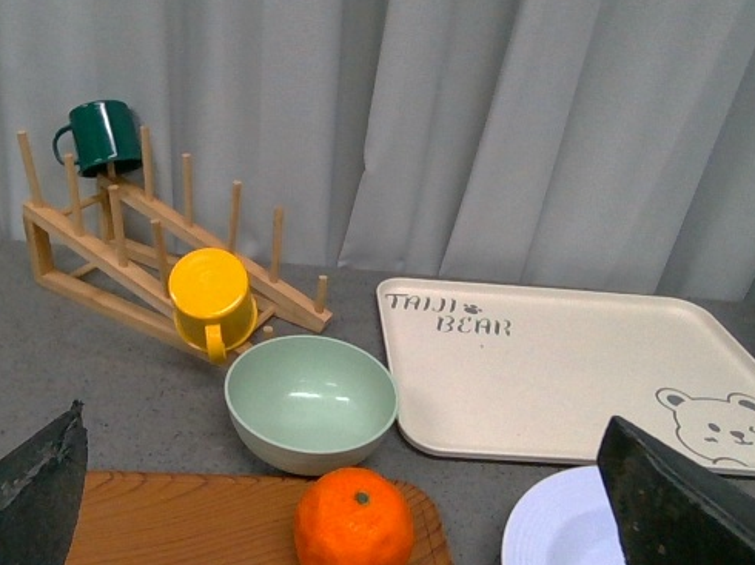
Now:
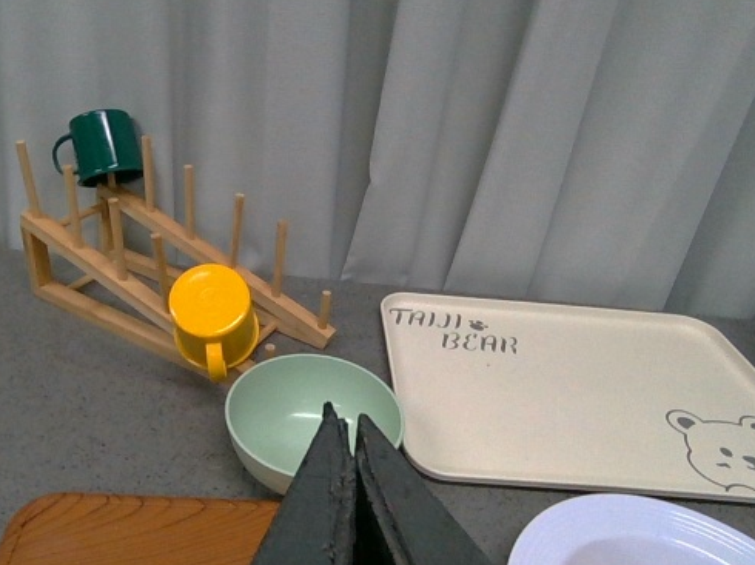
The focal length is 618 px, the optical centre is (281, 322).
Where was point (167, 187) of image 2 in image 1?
[165, 176]
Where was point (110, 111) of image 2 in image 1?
[108, 102]
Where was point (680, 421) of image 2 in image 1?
[669, 398]
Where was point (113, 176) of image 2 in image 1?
[112, 166]
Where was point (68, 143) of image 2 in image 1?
[68, 134]
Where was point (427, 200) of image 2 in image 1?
[421, 187]
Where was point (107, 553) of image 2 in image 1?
[111, 525]
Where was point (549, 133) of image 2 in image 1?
[540, 119]
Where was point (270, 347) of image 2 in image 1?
[268, 329]
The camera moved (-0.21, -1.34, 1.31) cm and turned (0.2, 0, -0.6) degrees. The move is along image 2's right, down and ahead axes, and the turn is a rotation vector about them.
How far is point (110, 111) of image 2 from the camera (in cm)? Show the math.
Match in image 1: (108, 102)
Lens distortion: small
Corrected for the turn = (108, 102) rotated by (-0.2, 0, 0.6) degrees = (111, 103)
Disparity in y = 103 − 111 = -8 px, too small to triangulate
Depth ≈ 66.7 cm
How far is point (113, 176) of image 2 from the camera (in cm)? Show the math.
Match in image 1: (112, 166)
Lens distortion: small
Corrected for the turn = (112, 166) rotated by (-0.2, 0, 0.6) degrees = (114, 167)
Disparity in y = 167 − 176 = -9 px, too small to triangulate
Depth ≈ 69.1 cm
